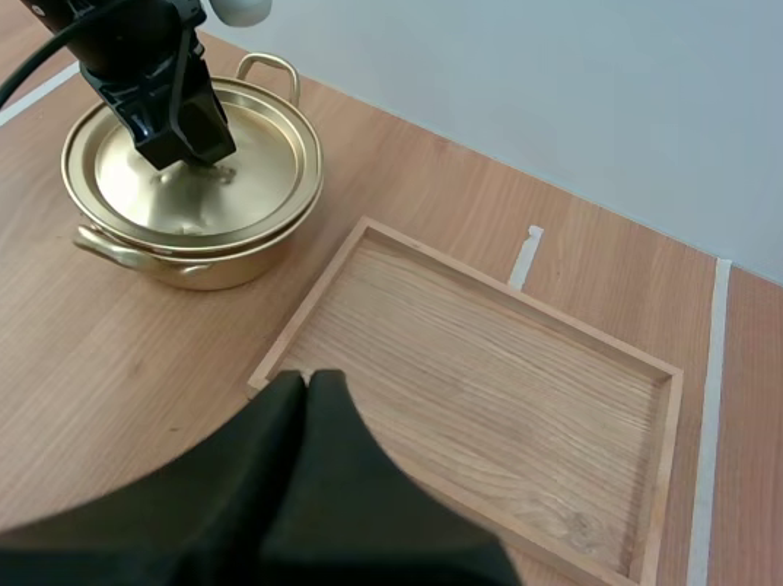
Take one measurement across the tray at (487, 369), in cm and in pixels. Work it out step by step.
True span ≈ 25.9 cm
Opposite edges: (289, 321), (665, 505)
Span in pixels = √((665 − 289)² + (505 − 321)²) = 419 px
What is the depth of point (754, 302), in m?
0.472
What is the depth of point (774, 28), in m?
0.355
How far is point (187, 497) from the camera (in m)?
0.061
